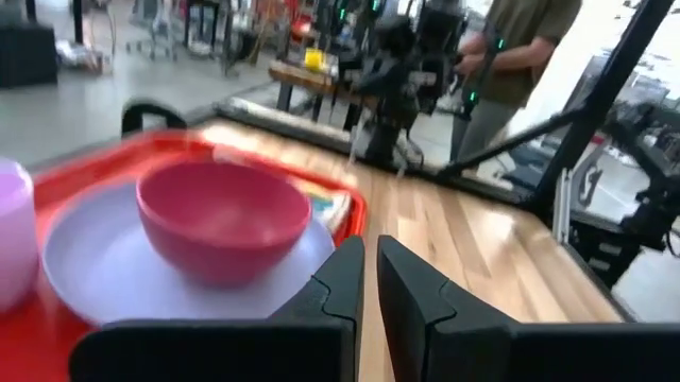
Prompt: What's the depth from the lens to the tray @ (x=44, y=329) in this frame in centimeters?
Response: 24.5 centimeters

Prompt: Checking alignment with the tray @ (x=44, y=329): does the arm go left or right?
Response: left

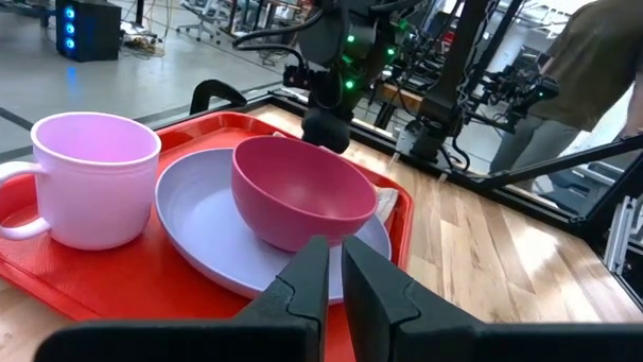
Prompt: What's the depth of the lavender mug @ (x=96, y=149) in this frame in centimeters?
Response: 30.2 centimeters

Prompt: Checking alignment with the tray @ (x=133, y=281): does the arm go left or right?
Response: left

